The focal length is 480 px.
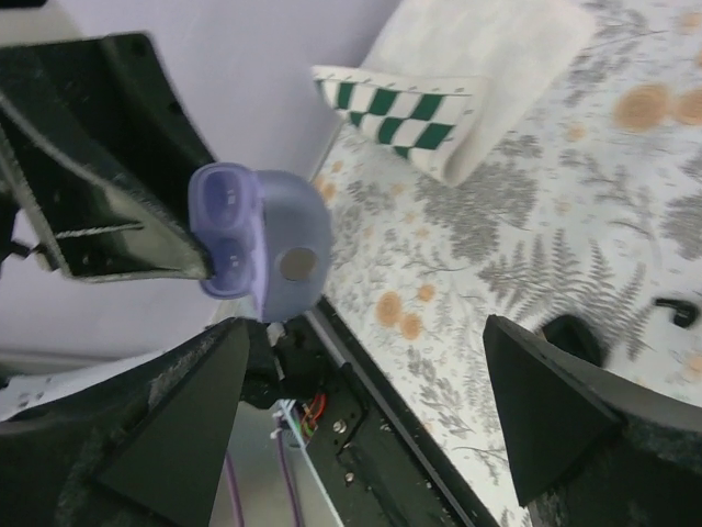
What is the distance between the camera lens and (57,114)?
0.193 meters

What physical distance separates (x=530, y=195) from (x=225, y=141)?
46.9 centimetres

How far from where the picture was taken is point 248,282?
0.637 ft

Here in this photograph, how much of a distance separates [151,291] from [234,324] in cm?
70.6

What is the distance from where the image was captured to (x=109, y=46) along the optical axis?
223 millimetres

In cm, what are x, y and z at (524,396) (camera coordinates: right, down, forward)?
(4.1, 3.1, 10.9)

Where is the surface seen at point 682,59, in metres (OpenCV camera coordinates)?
(0.251, -0.154, 0.347)

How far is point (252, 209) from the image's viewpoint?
17.7 cm

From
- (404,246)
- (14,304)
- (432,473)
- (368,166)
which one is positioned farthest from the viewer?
(14,304)

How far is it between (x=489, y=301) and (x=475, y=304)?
16mm

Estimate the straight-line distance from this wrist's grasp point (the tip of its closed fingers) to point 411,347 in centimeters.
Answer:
35.4

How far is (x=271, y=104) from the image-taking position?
0.716m

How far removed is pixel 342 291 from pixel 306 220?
1.386ft

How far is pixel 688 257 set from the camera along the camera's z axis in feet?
1.038

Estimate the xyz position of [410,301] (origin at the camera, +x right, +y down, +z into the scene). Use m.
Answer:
(0.064, 0.041, 0.507)

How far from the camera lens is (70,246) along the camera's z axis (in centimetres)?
21.4

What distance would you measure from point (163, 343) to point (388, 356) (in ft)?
1.626

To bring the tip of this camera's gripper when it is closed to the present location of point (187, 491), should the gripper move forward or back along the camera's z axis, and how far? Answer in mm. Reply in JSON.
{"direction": "back", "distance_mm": 48}

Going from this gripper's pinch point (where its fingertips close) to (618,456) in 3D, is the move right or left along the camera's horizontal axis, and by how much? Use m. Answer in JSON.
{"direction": "right", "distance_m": 0.035}

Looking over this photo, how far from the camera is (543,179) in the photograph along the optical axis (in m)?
0.416

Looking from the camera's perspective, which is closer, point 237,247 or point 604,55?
point 237,247

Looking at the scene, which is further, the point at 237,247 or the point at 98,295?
the point at 98,295

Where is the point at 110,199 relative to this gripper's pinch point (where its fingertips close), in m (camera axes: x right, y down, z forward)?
(-0.103, -0.046, 0.049)

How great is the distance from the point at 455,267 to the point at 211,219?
0.325 m

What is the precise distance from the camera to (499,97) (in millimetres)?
473

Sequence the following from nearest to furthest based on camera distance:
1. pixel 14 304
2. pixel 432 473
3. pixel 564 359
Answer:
pixel 564 359
pixel 432 473
pixel 14 304

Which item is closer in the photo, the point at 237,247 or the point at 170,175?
the point at 237,247
